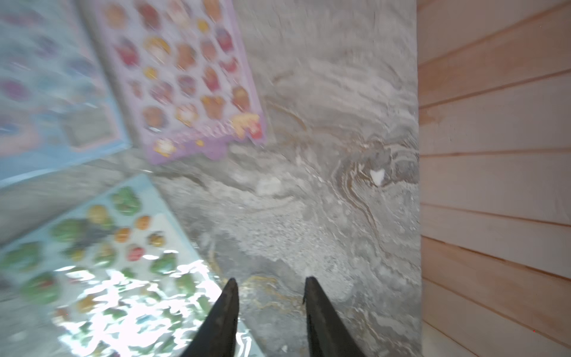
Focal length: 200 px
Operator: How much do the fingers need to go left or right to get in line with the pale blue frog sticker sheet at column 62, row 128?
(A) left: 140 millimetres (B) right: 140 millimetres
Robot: A
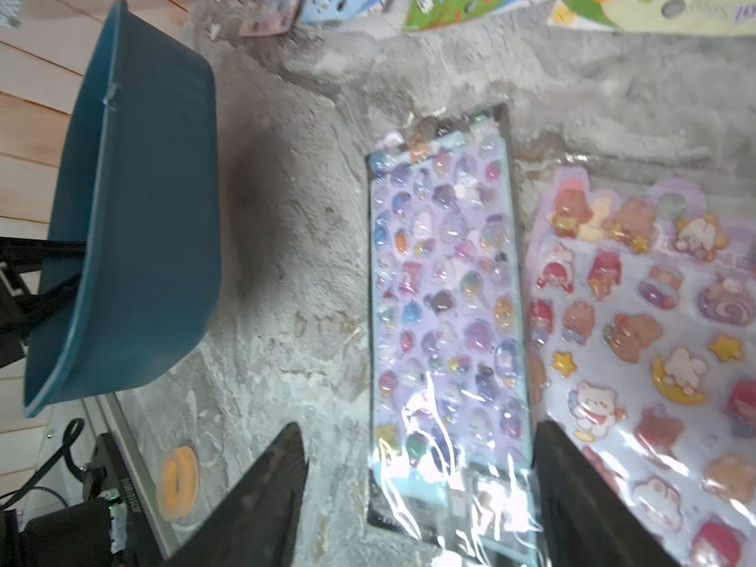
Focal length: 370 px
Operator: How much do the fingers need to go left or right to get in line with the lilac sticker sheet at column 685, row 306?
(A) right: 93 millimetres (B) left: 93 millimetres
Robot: A
